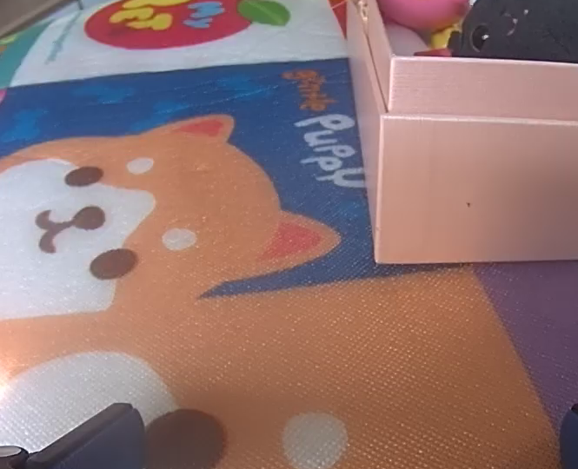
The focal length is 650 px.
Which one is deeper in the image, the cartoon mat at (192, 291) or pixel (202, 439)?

the cartoon mat at (192, 291)

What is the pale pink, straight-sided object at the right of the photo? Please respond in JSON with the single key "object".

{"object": "box"}

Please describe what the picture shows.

The picture shows a colorful mat printed with an orange and white cartoon dog, with a light pink box holding a black item and other colorful items resting on it at the right.

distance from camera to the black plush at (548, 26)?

I'd estimate 19.3 cm.

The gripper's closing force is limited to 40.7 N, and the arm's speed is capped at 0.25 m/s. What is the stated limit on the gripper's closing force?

The gripper's closing force is limited to 40.7 N.

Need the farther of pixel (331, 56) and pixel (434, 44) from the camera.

Probably pixel (331, 56).

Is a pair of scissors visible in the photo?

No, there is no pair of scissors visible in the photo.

